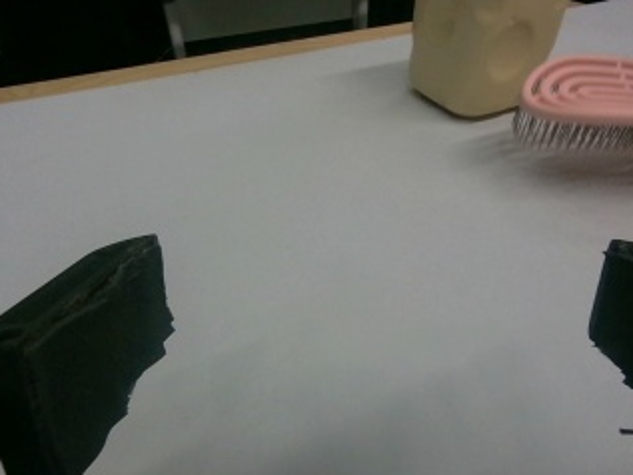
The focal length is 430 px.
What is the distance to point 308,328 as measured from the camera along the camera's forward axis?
182mm

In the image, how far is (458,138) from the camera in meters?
0.297

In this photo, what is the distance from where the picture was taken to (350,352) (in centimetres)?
17.3

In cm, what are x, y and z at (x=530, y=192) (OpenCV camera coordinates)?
(12.6, -2.7, 24.9)

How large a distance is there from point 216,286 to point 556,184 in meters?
0.205

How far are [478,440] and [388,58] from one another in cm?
36.3

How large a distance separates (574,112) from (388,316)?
5.74 inches

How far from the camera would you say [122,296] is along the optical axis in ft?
0.246

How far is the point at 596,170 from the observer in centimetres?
26.4

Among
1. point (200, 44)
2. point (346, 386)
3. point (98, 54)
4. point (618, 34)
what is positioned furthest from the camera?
point (200, 44)

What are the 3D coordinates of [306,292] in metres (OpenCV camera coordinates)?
(-0.004, 0.025, 0.197)

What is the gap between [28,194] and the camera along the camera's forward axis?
0.260 m

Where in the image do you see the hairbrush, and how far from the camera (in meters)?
[614,102], 0.219 meters

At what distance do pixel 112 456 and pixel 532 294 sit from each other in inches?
7.00

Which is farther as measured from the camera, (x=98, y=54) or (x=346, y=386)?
(x=98, y=54)

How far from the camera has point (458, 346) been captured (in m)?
0.173

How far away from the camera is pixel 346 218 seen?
0.771 ft
